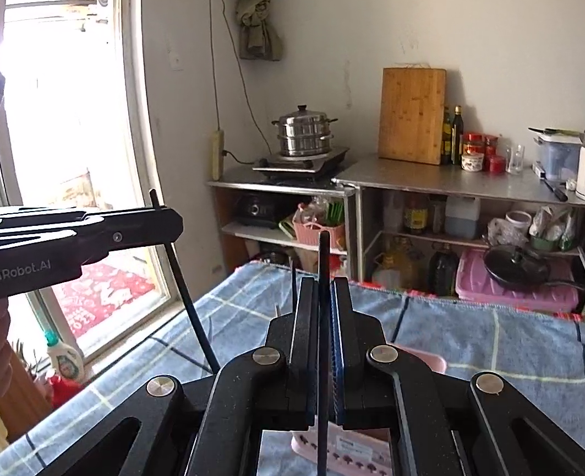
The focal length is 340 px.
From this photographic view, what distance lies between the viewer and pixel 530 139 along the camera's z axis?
3.877 ft

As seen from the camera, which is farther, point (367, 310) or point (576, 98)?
point (576, 98)

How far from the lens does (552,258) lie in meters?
1.165

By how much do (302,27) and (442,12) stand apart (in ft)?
2.383

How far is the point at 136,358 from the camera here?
20.17 inches

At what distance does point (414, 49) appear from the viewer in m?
1.308

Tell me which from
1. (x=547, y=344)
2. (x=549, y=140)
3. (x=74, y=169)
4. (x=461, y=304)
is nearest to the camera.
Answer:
(x=547, y=344)

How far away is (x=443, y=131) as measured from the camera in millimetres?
1358

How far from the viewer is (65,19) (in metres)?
2.040

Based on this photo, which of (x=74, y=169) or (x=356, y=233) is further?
(x=74, y=169)

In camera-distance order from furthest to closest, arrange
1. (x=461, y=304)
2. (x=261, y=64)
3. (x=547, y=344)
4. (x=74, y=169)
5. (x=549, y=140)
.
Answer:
(x=74, y=169), (x=261, y=64), (x=549, y=140), (x=461, y=304), (x=547, y=344)

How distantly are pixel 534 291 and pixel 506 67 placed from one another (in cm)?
95.9

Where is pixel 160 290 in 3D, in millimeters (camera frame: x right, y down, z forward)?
(-681, 278, 1654)

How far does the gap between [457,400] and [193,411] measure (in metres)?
0.060

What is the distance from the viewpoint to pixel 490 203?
137.3cm

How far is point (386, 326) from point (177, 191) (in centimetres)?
119.2

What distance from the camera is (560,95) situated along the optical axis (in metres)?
1.029

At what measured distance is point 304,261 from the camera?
1.779 m

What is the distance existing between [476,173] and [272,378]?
1418mm

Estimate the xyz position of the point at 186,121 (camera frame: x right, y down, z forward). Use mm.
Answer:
(-483, -508, 1401)

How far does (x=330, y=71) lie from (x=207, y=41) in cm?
63.6

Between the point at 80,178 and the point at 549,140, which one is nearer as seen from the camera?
the point at 549,140

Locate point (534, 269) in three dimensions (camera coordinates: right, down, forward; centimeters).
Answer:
(90.8, 14.5, 104.8)
